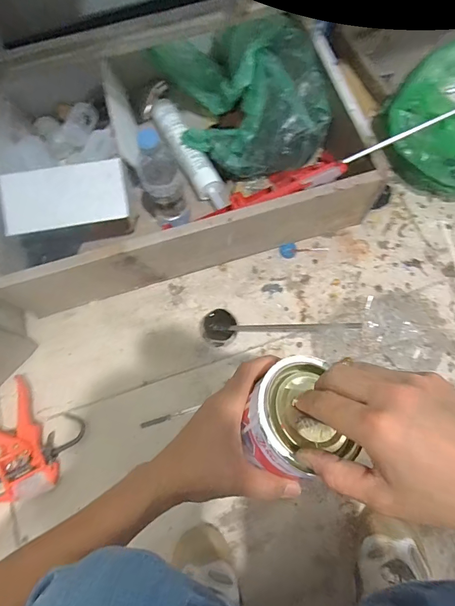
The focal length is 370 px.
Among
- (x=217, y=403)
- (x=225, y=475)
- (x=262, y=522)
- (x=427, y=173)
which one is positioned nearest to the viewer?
(x=225, y=475)

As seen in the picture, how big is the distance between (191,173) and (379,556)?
2.195 ft

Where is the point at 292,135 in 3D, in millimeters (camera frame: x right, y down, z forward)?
(112, -290, 638)

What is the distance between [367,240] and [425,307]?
16.1cm

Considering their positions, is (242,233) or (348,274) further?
(348,274)

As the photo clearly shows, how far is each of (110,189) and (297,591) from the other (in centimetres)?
66.9

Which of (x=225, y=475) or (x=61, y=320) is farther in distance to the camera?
(x=61, y=320)

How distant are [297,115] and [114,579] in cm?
65.5

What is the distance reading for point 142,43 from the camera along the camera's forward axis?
582 mm

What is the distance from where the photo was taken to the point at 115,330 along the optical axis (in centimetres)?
65.3

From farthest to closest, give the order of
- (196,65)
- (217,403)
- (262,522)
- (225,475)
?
(196,65) → (262,522) → (217,403) → (225,475)

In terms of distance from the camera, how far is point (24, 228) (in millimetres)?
572

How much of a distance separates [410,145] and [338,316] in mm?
325

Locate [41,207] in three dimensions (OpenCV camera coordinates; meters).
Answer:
(-0.292, -0.149, 0.577)

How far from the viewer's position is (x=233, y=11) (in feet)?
1.895

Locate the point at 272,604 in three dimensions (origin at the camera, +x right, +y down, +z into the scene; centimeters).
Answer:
(6.6, 44.3, 54.0)

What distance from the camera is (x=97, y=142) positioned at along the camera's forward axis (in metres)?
0.692

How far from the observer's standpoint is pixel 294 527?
0.571m

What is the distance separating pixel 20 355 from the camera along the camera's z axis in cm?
63.5

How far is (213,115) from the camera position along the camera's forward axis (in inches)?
28.72

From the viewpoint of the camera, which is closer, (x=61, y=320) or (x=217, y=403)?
(x=217, y=403)

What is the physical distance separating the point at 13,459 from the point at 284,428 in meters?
0.506

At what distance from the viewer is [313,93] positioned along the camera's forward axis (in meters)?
0.635
